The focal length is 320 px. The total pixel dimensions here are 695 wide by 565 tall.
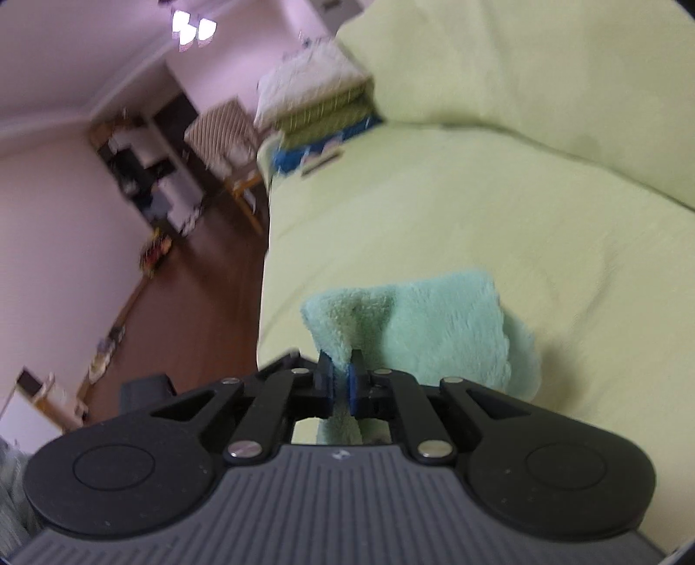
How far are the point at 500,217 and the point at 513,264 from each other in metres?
0.10

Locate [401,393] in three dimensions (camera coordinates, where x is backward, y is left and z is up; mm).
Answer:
(-83, -16, -32)

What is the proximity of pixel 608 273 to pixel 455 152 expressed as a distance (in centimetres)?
47.3

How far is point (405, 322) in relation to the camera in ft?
0.47

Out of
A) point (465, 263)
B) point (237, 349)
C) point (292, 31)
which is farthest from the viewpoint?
point (292, 31)

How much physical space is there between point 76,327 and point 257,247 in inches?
89.65

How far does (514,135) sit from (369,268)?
1.397 feet

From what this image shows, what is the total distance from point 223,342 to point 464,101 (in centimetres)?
174.7

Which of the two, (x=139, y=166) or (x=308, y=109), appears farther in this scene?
(x=139, y=166)

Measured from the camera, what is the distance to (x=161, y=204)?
4379 millimetres

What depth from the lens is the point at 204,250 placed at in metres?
3.64

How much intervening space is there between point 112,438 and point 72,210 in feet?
15.13

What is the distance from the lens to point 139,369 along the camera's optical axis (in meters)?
2.13

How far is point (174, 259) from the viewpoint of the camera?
13.258ft

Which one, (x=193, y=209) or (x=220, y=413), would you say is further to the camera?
(x=193, y=209)

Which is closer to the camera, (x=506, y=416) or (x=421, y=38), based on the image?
(x=506, y=416)

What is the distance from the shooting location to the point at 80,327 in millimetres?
2633

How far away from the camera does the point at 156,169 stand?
4.45 metres

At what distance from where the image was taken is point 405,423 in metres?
0.07

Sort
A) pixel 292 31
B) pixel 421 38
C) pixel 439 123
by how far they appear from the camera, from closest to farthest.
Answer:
pixel 421 38 < pixel 439 123 < pixel 292 31

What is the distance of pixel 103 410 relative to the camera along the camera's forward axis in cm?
190.6

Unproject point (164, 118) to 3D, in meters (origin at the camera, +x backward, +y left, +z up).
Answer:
(-4.292, 2.925, 2.579)

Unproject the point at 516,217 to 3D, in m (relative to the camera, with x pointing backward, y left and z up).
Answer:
(-0.363, -0.217, 0.074)
